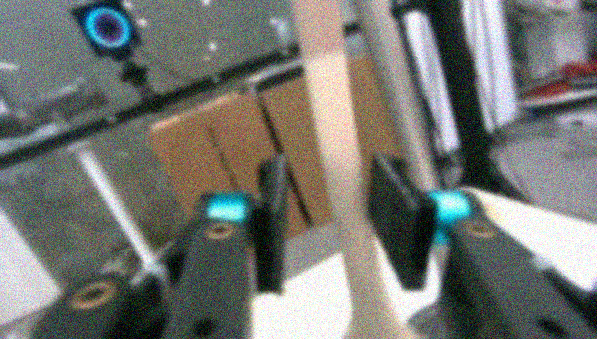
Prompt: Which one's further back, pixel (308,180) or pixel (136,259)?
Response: pixel (136,259)

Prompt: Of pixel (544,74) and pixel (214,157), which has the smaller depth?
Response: pixel (214,157)

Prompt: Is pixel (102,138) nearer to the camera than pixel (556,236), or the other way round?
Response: pixel (556,236)

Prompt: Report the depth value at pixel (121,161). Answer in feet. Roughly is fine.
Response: 8

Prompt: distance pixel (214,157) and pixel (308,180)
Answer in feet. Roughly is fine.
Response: 2

